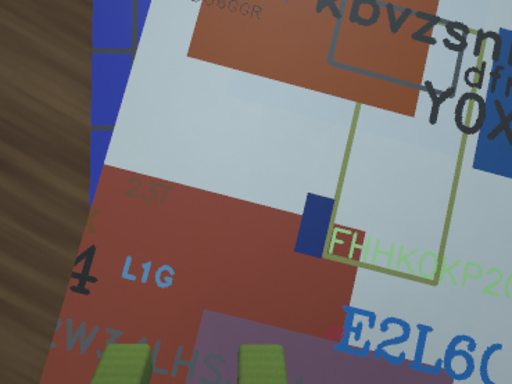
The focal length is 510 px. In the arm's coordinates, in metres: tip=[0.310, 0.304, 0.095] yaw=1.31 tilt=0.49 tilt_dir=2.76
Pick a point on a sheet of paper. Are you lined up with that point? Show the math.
Sheet of paper: pixel (382, 215)
Where the gripper would land: (200, 331)
Gap right in the picture: about 0.058 m
Gap up in the picture: about 0.036 m
Picture right, in the arm's axes = (cos(yaw), sin(yaw)) = (cos(1.31), sin(1.31)) = (0.258, 0.966)
Picture up, in the arm's axes = (-sin(yaw), cos(yaw)) = (-0.966, 0.258)
Move = gap right * picture right + gap up * picture up = 0.058 * (0.258, 0.966) + 0.036 * (-0.966, 0.258) = (-0.020, 0.065) m
Goal = tip + move = (0.310, 0.304) + (-0.020, 0.065) = (0.290, 0.369) m
Distance to move = sqrt((-0.020)^2 + 0.065^2) = 0.068 m
Lined up (within 0.02 m)? 0.068 >= 0.02, so no
